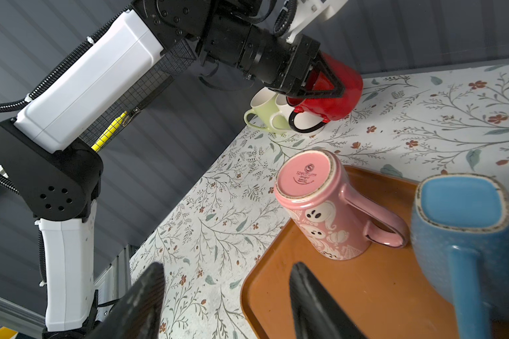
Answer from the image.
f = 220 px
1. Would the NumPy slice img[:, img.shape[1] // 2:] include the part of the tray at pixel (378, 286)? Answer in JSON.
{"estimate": "yes"}
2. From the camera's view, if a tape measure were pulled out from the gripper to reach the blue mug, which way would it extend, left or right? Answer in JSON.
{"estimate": "right"}
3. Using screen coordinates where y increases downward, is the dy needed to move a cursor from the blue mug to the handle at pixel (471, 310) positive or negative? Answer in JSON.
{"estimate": "positive"}
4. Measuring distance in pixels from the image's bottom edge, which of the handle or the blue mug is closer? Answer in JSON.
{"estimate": "the handle"}
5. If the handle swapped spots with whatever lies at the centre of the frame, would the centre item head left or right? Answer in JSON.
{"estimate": "right"}
